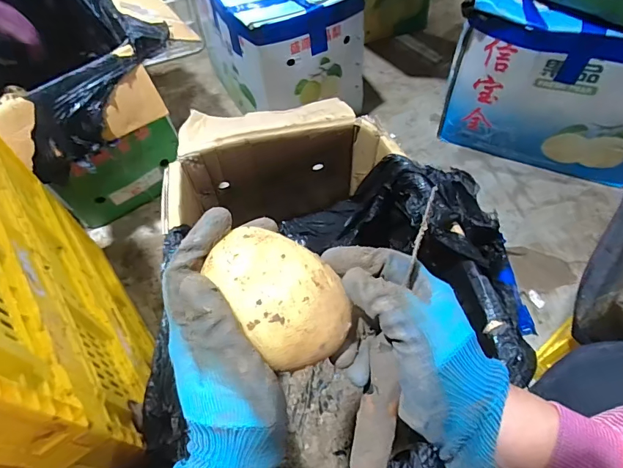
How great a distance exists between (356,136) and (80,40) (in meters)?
0.920

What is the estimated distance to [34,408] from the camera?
256 millimetres

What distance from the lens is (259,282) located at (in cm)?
24.7

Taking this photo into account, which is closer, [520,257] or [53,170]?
[53,170]

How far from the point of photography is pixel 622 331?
393mm

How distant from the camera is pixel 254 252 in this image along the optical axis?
0.252 metres

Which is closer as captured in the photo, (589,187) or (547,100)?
(547,100)

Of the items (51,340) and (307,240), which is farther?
(307,240)

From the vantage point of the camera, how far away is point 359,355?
28.6cm

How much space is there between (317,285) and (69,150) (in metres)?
0.713

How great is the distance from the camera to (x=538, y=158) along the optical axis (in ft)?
3.341

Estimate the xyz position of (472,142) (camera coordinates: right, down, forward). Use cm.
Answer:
(42.5, -24.1, 109.3)

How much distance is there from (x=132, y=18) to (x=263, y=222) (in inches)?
29.57

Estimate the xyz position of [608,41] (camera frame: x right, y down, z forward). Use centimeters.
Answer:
(55.0, -35.6, 76.5)

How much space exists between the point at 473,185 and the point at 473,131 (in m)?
0.549

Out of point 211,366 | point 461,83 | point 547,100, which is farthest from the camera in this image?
point 461,83

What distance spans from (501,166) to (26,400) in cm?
108.0

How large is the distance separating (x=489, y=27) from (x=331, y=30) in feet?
1.079

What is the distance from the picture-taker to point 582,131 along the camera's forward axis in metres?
0.919

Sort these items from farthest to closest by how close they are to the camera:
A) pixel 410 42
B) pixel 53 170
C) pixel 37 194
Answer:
pixel 410 42, pixel 53 170, pixel 37 194

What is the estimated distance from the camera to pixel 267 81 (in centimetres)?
94.6

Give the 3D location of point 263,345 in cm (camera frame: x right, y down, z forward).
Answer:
(-2.8, 6.6, 24.5)

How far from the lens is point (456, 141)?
111.5 cm
